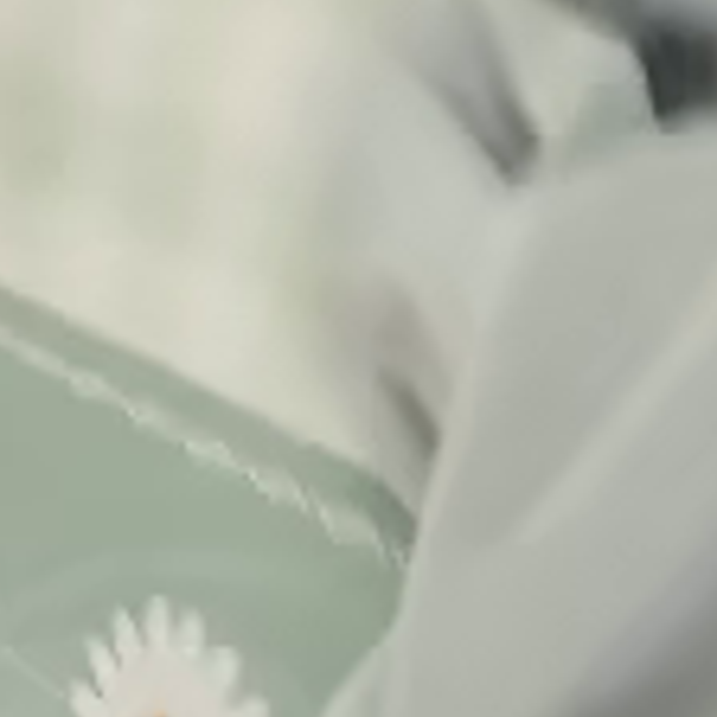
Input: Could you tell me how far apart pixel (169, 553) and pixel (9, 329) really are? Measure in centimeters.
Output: 13.5 cm
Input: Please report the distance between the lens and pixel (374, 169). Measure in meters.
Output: 0.471 m
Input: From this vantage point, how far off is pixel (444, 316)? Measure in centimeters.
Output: 44.9 cm
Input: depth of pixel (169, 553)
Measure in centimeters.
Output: 53.3 cm
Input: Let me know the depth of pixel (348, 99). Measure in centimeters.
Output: 47.6 cm
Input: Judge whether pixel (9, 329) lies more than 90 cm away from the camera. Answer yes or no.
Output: no
